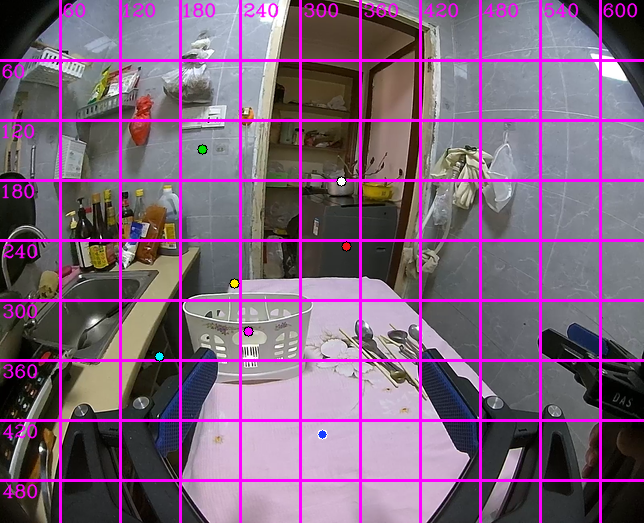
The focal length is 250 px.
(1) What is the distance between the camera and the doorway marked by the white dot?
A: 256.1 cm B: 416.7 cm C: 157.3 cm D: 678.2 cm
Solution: C: 157.3 cm
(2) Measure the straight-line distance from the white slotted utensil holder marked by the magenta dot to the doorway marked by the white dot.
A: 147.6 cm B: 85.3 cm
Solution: A: 147.6 cm
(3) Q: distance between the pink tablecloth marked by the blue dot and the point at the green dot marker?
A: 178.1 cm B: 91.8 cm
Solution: B: 91.8 cm
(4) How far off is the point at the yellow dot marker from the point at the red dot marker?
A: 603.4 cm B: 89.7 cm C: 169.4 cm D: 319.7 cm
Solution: B: 89.7 cm
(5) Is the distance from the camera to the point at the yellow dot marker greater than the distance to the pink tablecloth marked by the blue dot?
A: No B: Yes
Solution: B: Yes
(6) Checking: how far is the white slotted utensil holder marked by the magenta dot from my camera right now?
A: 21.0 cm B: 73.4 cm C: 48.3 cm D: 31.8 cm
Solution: D: 31.8 cm
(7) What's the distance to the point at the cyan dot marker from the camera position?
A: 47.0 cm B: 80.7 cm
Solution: B: 80.7 cm
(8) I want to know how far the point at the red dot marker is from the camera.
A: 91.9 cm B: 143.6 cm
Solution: B: 143.6 cm
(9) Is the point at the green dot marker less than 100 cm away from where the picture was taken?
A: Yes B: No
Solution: A: Yes
